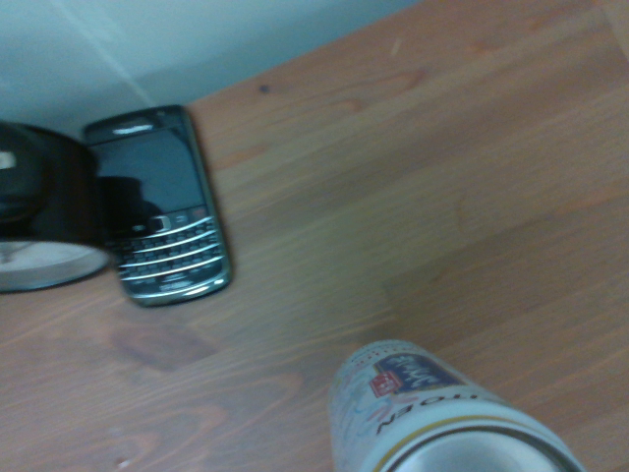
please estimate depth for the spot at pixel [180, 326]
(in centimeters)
32.4 centimeters
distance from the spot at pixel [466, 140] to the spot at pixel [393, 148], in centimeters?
3.9 centimeters
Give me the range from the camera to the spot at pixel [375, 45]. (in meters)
0.329 meters
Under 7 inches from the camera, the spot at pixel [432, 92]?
No
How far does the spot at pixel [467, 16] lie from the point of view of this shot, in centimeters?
32.9 centimeters
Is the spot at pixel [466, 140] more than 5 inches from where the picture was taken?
Yes
